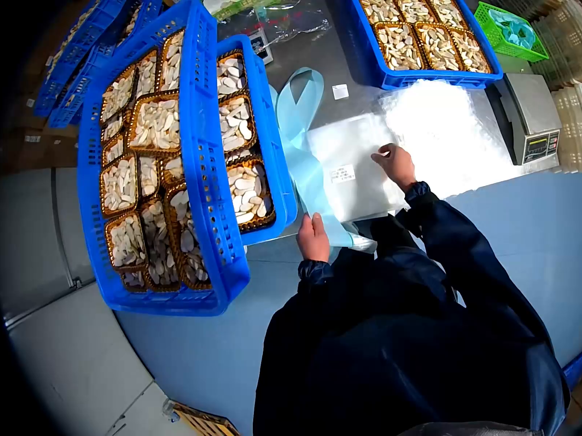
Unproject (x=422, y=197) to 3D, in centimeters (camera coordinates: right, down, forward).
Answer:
(24.3, -3.9, 36.5)

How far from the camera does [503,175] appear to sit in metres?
0.44

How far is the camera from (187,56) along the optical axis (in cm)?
25.1

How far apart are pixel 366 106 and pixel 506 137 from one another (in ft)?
1.59

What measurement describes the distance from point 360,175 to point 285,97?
29.8 cm

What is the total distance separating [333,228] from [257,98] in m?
0.30

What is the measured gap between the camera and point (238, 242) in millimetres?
358

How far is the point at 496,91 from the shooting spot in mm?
393

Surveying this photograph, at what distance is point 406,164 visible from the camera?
0.41 m

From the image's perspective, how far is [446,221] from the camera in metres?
0.33

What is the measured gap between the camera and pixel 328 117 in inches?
22.19

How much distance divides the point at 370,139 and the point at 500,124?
471mm

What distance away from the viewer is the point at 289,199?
420 mm

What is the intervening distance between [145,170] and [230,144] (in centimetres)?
19.8

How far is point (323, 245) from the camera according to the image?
43.2cm

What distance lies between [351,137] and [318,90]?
0.17 m

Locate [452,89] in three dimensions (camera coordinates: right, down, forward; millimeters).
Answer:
(428, -364, 419)

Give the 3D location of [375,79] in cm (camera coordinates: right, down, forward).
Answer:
(23.0, -40.8, 52.8)
